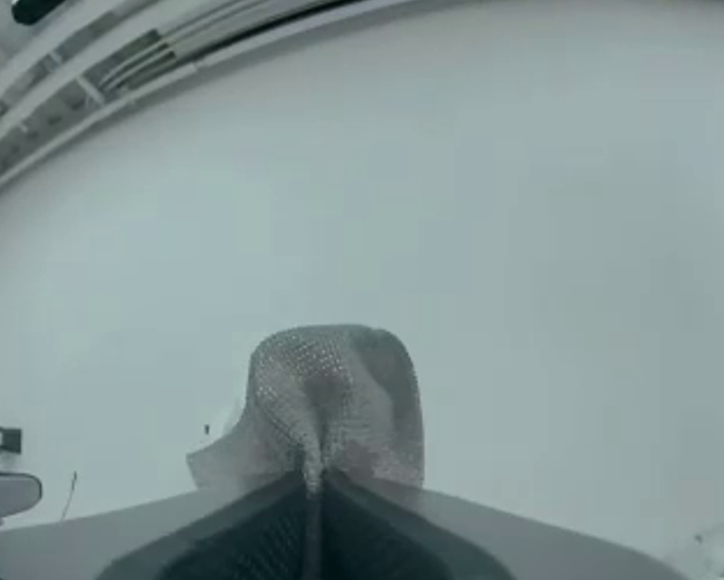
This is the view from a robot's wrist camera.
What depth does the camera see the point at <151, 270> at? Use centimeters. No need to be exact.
Around 109 centimeters.
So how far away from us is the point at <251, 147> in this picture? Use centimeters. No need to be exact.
It's 116 centimeters away.
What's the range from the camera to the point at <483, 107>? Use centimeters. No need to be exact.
About 101 centimeters.
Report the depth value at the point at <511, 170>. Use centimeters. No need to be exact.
It's roughly 93 centimeters from the lens.
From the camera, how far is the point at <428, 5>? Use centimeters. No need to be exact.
I'd estimate 123 centimeters.
